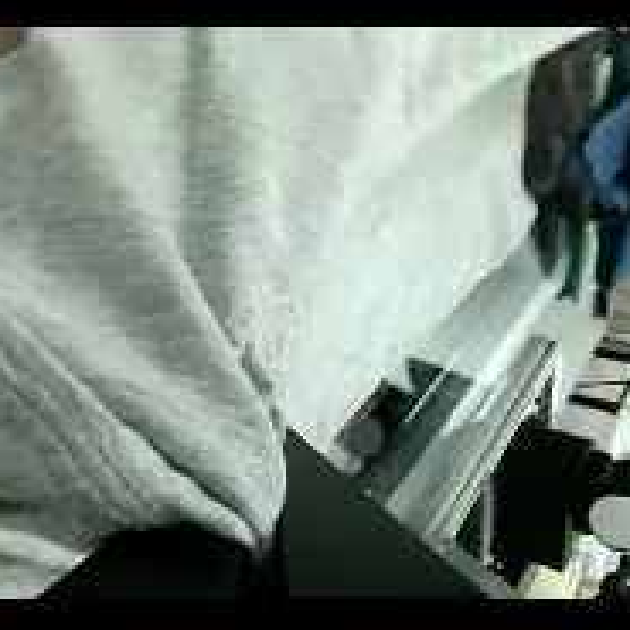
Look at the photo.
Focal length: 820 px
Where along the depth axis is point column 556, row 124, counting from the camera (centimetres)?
83.3 cm
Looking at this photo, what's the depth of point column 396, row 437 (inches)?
25.4 in
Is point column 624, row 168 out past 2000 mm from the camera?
no
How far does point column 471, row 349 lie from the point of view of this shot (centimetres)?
74.6 cm
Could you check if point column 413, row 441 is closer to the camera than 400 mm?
no
